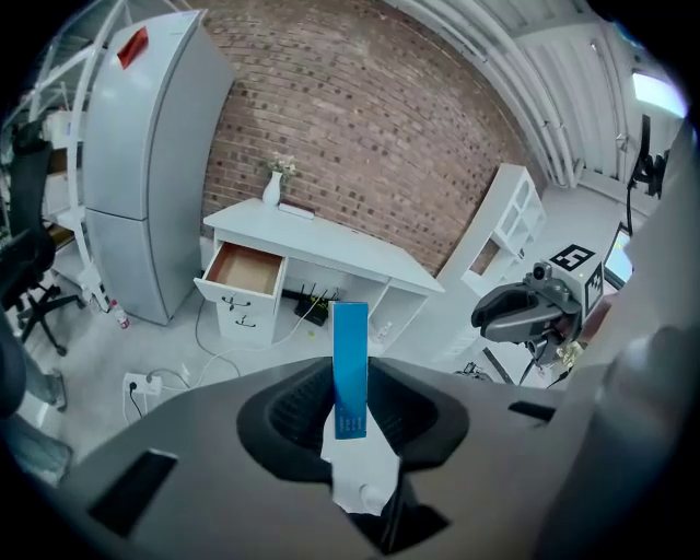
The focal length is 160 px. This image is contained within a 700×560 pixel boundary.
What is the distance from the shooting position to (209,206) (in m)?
0.957

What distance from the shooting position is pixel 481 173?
122.1 cm

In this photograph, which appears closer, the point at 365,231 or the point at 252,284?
the point at 252,284

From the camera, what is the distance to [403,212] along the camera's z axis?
1.329 meters

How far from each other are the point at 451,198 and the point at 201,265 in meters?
2.315

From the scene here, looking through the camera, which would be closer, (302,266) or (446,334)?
(302,266)

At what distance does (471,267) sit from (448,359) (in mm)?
1179

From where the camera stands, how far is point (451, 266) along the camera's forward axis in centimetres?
162.3

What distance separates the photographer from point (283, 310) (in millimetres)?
1360

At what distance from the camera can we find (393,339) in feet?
4.075

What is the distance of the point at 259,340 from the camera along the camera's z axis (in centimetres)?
99.0

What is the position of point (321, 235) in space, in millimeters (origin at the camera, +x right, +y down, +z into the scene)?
(-160, -240, 882)

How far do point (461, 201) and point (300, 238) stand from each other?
5.143 ft

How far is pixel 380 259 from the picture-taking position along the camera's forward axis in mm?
965

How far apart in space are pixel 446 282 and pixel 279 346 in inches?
66.48

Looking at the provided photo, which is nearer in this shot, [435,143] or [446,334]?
[435,143]

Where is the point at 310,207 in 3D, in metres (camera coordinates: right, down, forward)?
(-0.297, -0.535, 1.152)

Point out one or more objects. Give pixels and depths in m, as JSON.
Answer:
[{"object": "white desk", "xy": [327, 243], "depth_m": 0.835}]
